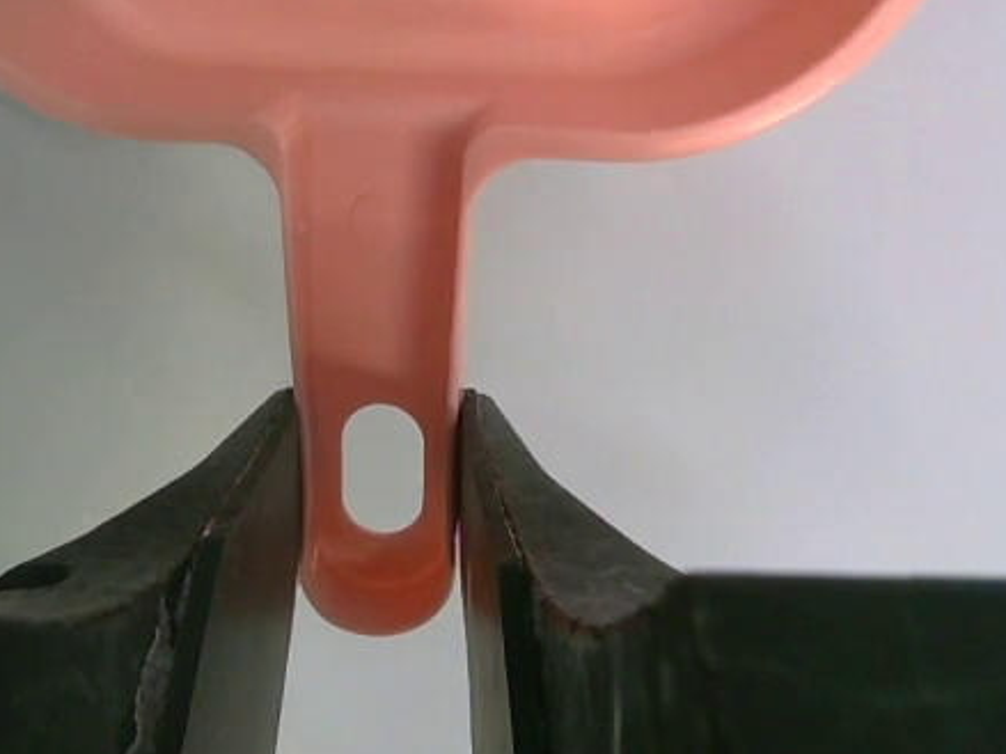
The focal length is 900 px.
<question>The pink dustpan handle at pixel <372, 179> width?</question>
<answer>approx. 2.4 centimeters</answer>
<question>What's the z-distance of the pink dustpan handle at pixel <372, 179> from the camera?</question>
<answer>approx. 12.9 centimeters</answer>
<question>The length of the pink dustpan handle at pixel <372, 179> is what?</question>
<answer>approx. 8.1 centimeters</answer>
